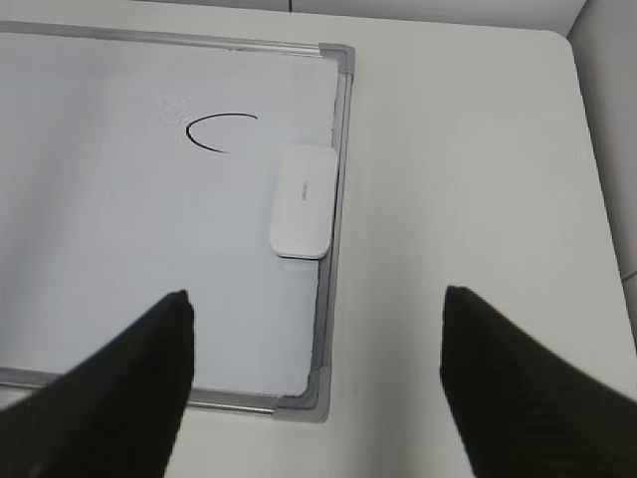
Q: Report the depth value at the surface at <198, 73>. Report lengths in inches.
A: In this image, the depth of the surface at <198, 73> is roughly 24.0 inches.
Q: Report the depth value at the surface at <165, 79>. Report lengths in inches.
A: In this image, the depth of the surface at <165, 79> is roughly 23.8 inches.
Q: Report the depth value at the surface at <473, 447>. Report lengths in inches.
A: In this image, the depth of the surface at <473, 447> is roughly 4.1 inches.
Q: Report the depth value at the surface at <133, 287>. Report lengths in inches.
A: In this image, the depth of the surface at <133, 287> is roughly 19.2 inches.
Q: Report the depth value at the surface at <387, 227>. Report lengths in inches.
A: In this image, the depth of the surface at <387, 227> is roughly 20.6 inches.
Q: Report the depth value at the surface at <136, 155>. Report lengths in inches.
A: In this image, the depth of the surface at <136, 155> is roughly 21.9 inches.
